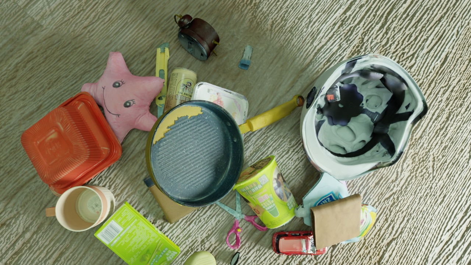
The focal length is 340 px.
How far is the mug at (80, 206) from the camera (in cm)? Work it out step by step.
Edges: (45, 209), (115, 209)
Physical span parallel to the image plane ≈ 13.7 cm
Span in pixels = 115 - 45 = 70 px
Distance = focal length × physical span / span in pixels = 340 × 13.7 / 70 = 66.5 cm
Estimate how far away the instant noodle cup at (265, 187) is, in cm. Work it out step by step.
Edges: (250, 165), (281, 226)
Physical span parallel to the image plane ≈ 14.2 cm
Span in pixels = √((281 - 250)² + (226 - 165)²) = 68 px
Distance = focal length × physical span / span in pixels = 340 × 14.2 / 68 = 71.0 cm
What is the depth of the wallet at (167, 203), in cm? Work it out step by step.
Edges: (143, 179), (193, 211)
Physical span parallel to the image plane ≈ 12.7 cm
Span in pixels = √((193 - 143)² + (211 - 179)²) = 59 px
Distance = focal length × physical span / span in pixels = 340 × 12.7 / 59 = 73.2 cm
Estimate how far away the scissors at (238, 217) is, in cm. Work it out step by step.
Edges: (215, 203), (240, 242)
Physical span parallel to the image plane ≈ 10.1 cm
Span in pixels = √((240 - 215)² + (242 - 203)²) = 46 px
Distance = focal length × physical span / span in pixels = 340 × 10.1 / 46 = 74.7 cm
